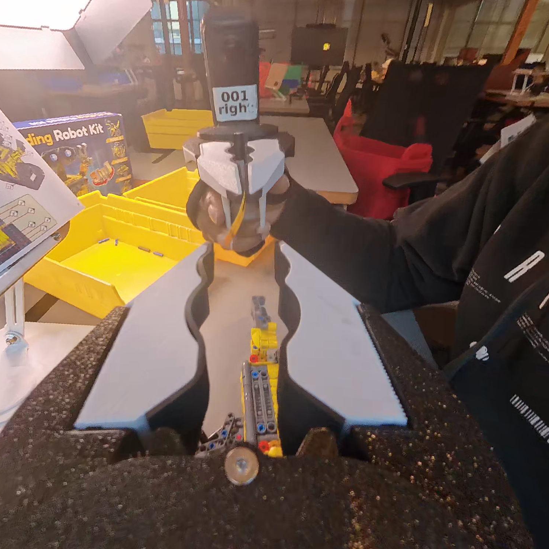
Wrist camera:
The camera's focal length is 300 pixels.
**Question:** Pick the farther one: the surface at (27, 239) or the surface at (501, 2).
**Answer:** the surface at (501, 2)

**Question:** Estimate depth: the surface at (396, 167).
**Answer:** about 1086 mm

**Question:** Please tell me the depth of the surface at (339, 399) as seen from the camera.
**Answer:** about 69 mm

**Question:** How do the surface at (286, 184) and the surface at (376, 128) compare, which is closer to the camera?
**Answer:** the surface at (286, 184)

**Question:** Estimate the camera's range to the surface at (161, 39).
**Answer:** about 3828 mm

